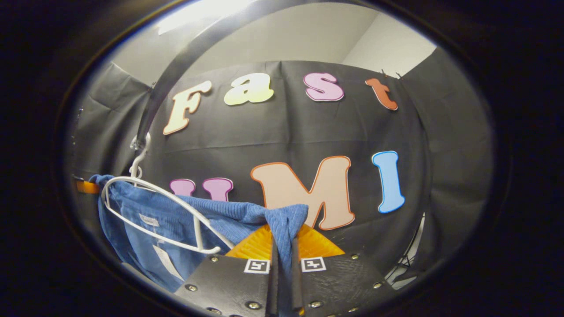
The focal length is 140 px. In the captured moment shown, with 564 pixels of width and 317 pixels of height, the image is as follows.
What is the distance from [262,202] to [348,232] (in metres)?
0.349

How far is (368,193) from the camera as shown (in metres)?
0.453

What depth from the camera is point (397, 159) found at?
0.476m

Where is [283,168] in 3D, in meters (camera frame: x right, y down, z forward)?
(0.004, 0.026, 0.451)

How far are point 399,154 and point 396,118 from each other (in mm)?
225

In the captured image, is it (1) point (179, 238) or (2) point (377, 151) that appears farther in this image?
(2) point (377, 151)

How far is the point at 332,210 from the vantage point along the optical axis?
1.438 feet

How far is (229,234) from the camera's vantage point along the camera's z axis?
0.129 m

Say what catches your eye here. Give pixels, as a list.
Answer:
- white hanger (150, 198)
- shirt (145, 219)
- black rail (176, 75)

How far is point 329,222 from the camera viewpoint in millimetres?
431

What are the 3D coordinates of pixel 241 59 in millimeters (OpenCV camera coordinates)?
(-307, -868, 755)

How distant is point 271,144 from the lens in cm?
48.0

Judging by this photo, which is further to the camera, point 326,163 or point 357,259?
point 326,163

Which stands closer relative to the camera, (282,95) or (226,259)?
(226,259)

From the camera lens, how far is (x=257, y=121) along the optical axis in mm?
501

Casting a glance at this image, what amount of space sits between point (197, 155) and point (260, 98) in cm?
36.1

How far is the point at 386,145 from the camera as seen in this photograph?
49.0 cm

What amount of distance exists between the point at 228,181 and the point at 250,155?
12.6 centimetres
